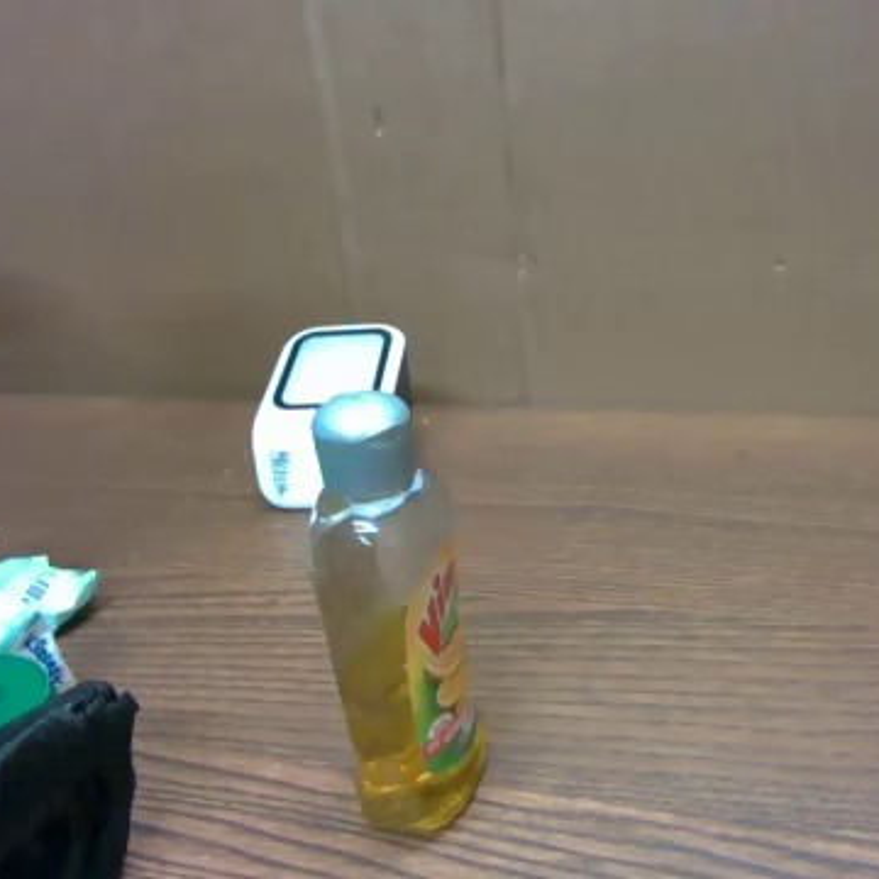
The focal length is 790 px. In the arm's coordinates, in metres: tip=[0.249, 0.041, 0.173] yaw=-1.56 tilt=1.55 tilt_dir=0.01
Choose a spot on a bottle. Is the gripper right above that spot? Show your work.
Bottle: at (396, 638)
Going straight down, the gripper lands: below the picture
Gap right in the picture ≈ -0.057 m
Gap up in the picture ≈ 0.134 m
Picture right, in the arm's axes = (cos(yaw), sin(yaw)) = (cos(-1.56), sin(-1.56)) = (0.011, -1.000)
Picture up, in the arm's axes = (-sin(yaw), cos(yaw)) = (1.000, 0.011)
Move = gap right * picture right + gap up * picture up = -0.057 * (0.011, -1.000) + 0.134 * (1.000, 0.011) = (0.133, 0.058) m
Target = tip + move = (0.249, 0.041) + (0.133, 0.058) = (0.382, 0.099) m
Distance to move = sqrt(0.133^2 + 0.058^2) = 0.145 m
Lined up (within 0.02 m)? 0.145 >= 0.02, so no
